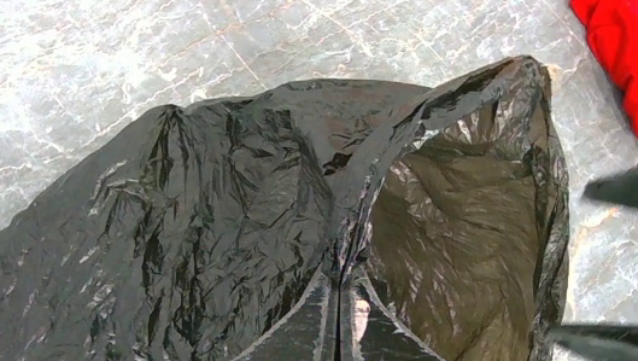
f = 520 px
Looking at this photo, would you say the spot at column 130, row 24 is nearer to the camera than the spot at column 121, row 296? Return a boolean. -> False
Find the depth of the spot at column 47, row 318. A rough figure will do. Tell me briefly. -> About 288 millimetres from the camera.
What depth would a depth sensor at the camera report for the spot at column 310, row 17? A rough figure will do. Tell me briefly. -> Approximately 432 millimetres.
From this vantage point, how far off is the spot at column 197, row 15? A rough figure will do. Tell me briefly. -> The spot at column 197, row 15 sits about 404 millimetres away.
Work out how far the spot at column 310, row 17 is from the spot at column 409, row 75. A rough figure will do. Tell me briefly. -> Close to 96 millimetres.
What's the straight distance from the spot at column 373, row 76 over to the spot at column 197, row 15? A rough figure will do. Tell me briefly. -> My estimate is 145 millimetres.
